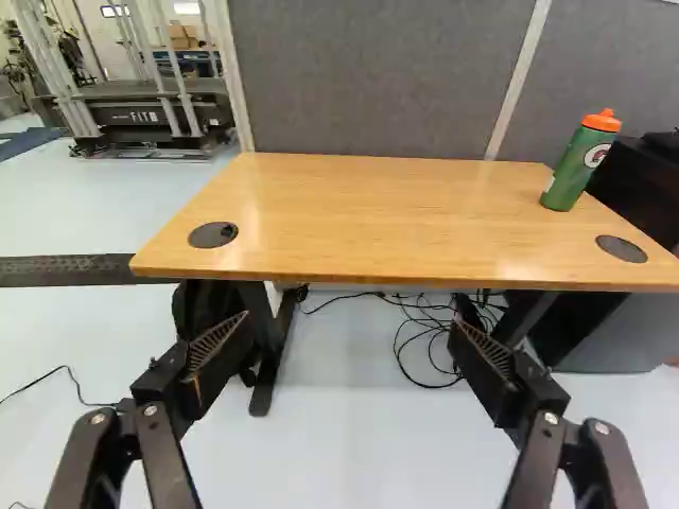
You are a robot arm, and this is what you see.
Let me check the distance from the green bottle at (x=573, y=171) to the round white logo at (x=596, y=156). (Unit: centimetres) 4.6 centimetres
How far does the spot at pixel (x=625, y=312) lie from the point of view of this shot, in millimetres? 775 millimetres
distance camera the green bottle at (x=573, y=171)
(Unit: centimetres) 54.8 centimetres
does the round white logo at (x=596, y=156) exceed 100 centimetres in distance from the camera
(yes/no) No
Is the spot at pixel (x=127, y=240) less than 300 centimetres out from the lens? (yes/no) Yes
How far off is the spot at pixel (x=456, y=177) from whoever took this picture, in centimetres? 73.8 centimetres
